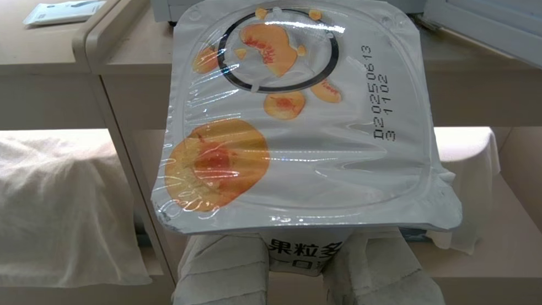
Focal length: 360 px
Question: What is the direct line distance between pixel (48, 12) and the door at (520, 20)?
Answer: 60.9cm.

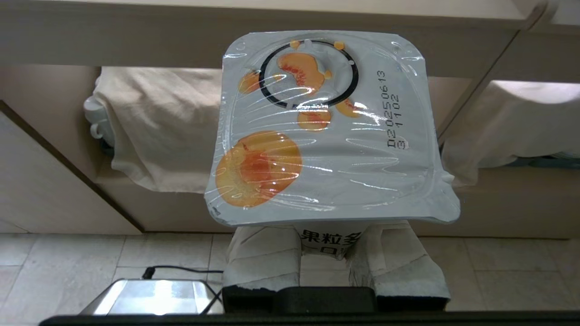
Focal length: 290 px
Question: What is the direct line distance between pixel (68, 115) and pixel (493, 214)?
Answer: 123.3cm.

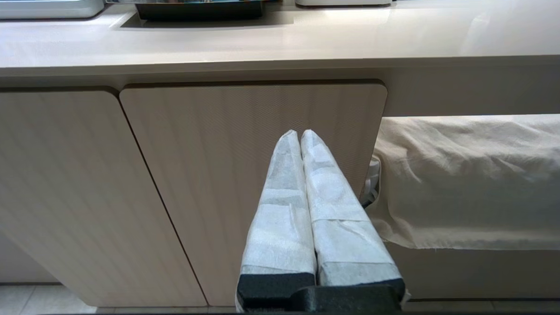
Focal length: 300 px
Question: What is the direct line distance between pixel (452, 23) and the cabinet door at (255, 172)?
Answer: 43.1cm.

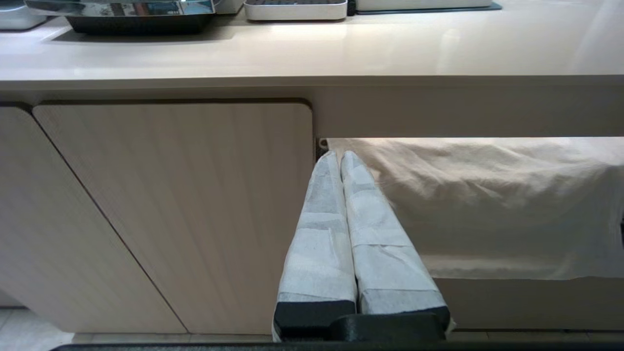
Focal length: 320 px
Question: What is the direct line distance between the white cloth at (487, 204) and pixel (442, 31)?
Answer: 41.8cm.

